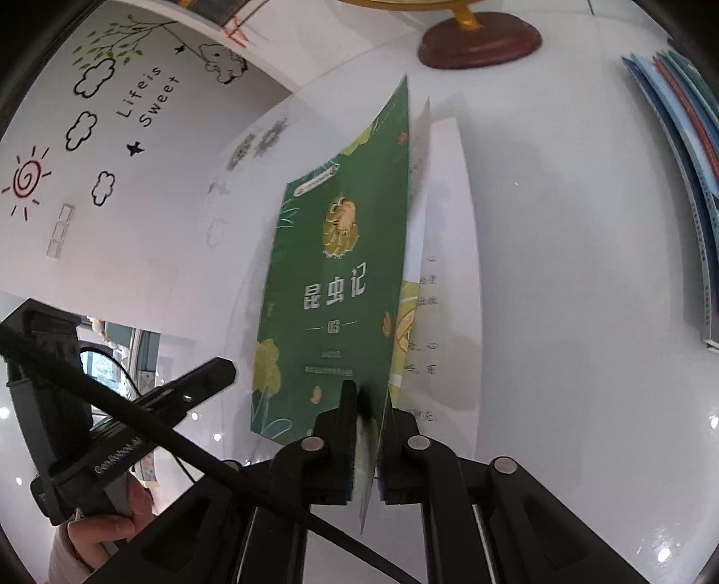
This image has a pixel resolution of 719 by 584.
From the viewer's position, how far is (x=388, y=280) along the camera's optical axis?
132 millimetres

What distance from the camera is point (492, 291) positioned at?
12.3cm

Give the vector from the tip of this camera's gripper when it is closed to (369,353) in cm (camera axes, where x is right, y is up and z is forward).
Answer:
(0.2, 2.0, 0.3)

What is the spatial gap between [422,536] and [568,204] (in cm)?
18.9

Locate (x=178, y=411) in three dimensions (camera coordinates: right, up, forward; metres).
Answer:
(-0.104, -0.052, 0.124)

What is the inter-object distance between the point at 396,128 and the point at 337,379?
0.15 metres

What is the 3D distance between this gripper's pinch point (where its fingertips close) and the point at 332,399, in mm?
27

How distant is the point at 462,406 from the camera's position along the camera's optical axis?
11.9 cm

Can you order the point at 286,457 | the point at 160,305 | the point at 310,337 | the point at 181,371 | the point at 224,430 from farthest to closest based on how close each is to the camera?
the point at 160,305
the point at 181,371
the point at 224,430
the point at 310,337
the point at 286,457

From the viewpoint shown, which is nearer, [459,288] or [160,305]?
[459,288]

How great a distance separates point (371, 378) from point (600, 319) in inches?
4.35

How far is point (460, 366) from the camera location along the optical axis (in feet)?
0.41

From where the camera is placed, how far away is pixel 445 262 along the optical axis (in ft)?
0.46

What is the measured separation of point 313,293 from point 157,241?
1.34 m

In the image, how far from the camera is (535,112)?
118 mm

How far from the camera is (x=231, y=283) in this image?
28.2 centimetres

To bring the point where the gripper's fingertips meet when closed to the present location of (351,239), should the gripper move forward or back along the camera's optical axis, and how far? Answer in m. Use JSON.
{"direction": "forward", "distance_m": 0.030}

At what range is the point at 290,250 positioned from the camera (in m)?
0.20

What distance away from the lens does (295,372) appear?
173 mm

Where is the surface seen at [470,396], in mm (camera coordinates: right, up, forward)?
(49, -36, 118)

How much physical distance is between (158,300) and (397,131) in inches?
54.09

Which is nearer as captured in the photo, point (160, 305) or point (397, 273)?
point (397, 273)

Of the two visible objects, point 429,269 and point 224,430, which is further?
point 224,430

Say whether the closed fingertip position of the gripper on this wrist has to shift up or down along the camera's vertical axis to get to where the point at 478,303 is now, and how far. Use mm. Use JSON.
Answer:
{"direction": "up", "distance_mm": 44}

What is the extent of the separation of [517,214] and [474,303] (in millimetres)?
55

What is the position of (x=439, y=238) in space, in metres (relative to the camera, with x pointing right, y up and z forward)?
(0.042, 0.044, 0.144)

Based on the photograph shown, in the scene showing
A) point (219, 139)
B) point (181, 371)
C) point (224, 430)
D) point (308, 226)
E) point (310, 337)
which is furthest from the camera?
point (219, 139)
